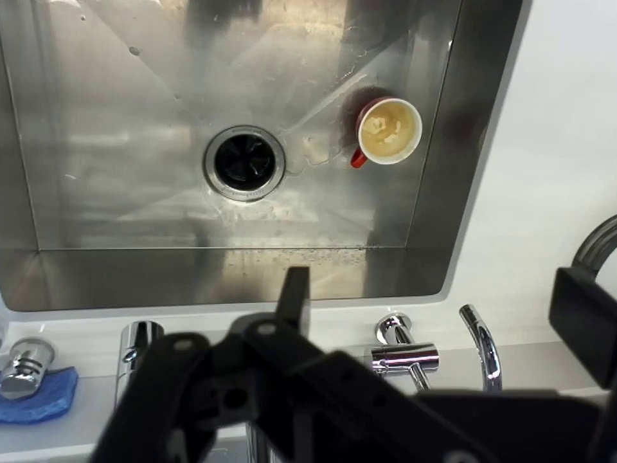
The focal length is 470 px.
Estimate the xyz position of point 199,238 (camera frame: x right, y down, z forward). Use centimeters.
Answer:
(-16.8, 1.0, 74.5)

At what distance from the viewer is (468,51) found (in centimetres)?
64.2

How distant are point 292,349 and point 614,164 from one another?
0.676 meters

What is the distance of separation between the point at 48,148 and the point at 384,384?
26.27 inches

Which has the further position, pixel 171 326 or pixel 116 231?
pixel 116 231

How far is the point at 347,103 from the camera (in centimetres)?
68.7

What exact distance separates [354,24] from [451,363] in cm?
51.1

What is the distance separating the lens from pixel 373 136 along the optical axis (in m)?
0.675

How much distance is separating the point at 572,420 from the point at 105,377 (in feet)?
2.063

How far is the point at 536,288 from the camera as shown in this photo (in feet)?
2.322

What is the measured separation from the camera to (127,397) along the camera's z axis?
94 millimetres

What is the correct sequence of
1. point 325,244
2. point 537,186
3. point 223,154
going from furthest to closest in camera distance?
point 325,244, point 223,154, point 537,186

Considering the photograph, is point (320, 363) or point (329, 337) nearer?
point (320, 363)

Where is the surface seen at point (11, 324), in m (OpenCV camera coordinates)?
(-0.336, 0.106, 0.561)

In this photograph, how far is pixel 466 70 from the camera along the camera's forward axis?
65.4 centimetres

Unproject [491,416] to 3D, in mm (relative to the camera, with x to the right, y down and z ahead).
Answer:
(35, 35, 87)

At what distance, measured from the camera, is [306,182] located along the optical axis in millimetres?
735

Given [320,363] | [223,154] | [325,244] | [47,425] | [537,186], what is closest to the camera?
[320,363]

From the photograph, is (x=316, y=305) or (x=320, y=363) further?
(x=316, y=305)

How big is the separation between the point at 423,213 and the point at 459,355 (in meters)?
0.232

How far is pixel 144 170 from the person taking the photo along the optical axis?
2.231 feet

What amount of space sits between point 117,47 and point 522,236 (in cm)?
59.0

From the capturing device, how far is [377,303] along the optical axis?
668 mm
